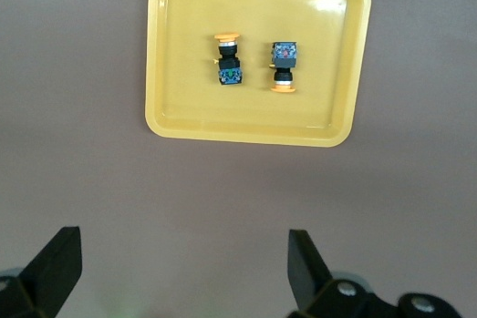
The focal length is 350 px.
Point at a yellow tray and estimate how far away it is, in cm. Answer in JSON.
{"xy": [182, 71], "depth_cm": 57.5}
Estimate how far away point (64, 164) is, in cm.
60.7
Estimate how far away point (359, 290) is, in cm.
10.3
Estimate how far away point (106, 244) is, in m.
0.641
